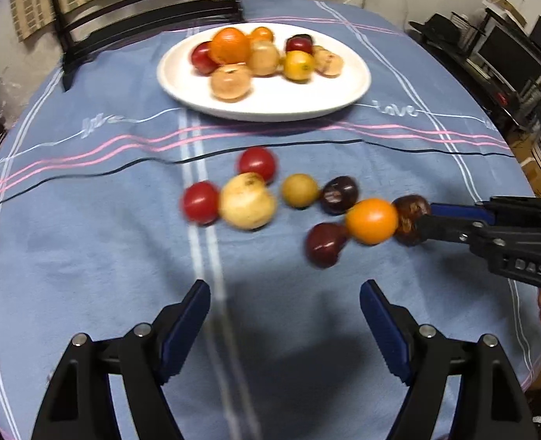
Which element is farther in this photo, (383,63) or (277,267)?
(383,63)

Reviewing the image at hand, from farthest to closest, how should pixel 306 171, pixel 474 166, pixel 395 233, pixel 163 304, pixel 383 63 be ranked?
pixel 383 63 > pixel 474 166 > pixel 306 171 > pixel 395 233 > pixel 163 304

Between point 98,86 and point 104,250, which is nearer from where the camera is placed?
point 104,250

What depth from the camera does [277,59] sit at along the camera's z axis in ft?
0.75

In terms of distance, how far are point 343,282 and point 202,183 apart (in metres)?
0.12

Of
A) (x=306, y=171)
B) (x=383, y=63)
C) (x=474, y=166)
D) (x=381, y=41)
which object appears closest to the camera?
(x=306, y=171)

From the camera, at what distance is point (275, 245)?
17.5cm

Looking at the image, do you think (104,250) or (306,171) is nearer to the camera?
(104,250)

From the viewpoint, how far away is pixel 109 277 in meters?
0.15

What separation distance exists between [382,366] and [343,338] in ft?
0.13

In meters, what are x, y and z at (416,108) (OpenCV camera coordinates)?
(0.198, -0.153, 0.256)

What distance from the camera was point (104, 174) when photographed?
0.608 feet

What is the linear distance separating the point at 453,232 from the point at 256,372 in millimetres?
158

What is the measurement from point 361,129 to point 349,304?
0.18 metres

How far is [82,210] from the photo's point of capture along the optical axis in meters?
0.17

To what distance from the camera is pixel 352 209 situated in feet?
0.56

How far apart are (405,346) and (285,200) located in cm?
14.4

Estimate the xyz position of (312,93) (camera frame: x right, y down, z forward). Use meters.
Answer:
(0.046, -0.144, 0.243)

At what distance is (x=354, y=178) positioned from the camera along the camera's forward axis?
0.661ft

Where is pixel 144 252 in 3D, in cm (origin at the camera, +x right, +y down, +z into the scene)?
(-9.4, 2.4, 16.0)

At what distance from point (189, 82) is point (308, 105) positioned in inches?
5.61

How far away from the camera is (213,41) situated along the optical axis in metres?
0.20

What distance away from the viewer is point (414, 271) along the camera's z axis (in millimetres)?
169
